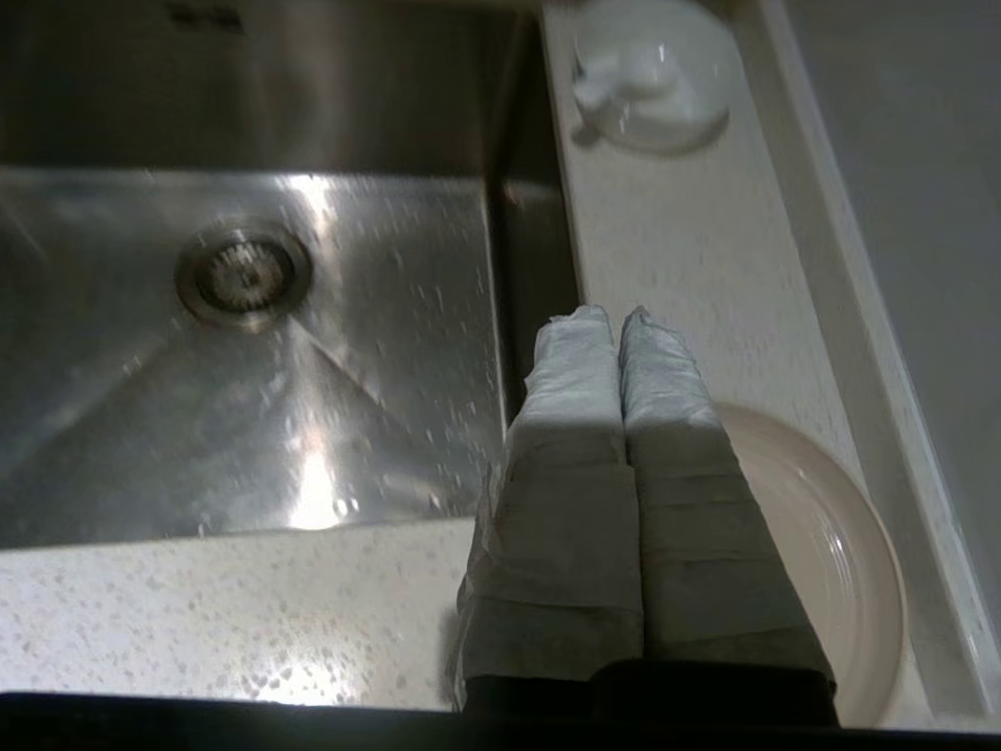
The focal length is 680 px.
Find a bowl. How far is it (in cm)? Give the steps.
Position in the image: (679, 113)
Edge pixels: (572, 76), (744, 76)
Size in the image = 744 - 572 = 172 px
True size ≈ 13.3 cm
Distance from the camera = focal length × true size / size in the image = 680 × 13.3 / 172 = 52.6 cm
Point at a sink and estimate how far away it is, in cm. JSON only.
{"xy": [84, 416], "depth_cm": 56.1}
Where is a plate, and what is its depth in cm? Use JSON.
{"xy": [826, 543], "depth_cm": 38.0}
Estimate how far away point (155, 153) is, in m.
0.636
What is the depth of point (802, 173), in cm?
46.5
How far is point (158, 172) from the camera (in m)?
0.653
